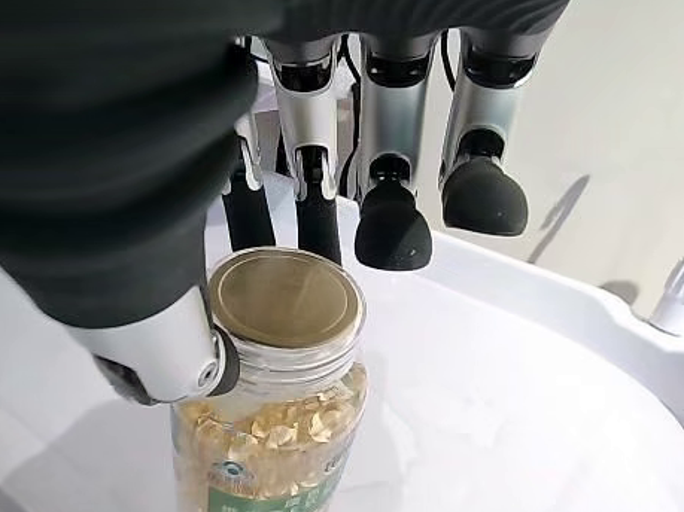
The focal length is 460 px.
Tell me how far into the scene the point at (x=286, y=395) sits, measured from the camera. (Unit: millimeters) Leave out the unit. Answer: 93
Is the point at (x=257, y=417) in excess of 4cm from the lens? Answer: Yes
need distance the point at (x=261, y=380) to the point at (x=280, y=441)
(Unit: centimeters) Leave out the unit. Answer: 1.5
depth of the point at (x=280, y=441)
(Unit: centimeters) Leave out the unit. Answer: 9.4
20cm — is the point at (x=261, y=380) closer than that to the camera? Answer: Yes
